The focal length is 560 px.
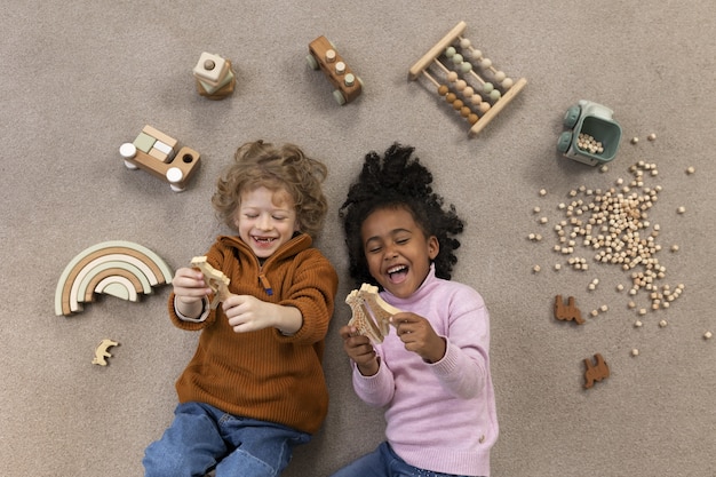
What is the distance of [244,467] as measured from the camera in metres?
1.08

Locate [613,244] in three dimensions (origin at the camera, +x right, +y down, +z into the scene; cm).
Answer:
(60, 1, 131)

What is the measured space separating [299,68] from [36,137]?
0.68m

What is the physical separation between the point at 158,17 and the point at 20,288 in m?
0.76

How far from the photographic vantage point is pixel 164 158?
133 centimetres

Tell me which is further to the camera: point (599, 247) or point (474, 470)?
point (599, 247)

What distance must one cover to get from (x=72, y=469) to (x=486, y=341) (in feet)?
3.20

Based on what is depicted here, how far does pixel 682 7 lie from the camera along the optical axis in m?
1.41

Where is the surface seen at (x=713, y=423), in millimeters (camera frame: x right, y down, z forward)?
(798, 417, 1258)

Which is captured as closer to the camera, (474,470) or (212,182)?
(474,470)

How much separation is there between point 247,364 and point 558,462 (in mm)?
728

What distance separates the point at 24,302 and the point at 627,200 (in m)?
1.45

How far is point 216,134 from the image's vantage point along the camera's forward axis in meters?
1.40

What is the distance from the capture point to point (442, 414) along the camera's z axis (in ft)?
3.60

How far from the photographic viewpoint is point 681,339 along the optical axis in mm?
1287

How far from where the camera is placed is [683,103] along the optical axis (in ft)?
4.48

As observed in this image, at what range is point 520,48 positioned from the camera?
55.3 inches

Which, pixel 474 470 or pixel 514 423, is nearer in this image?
pixel 474 470

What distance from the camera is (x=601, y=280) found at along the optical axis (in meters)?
1.32

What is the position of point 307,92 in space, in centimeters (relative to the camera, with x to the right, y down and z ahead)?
(-13, -37, 141)

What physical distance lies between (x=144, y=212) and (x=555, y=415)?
108cm
